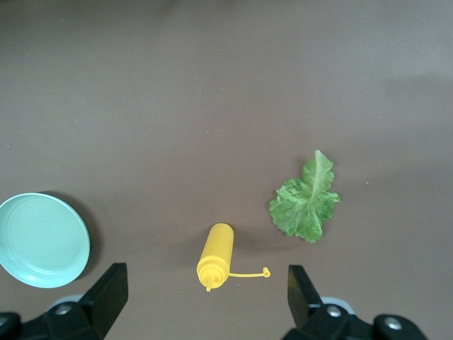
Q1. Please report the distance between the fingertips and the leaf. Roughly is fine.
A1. ~359 mm

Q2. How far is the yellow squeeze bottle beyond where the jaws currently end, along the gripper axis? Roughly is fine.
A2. ~208 mm

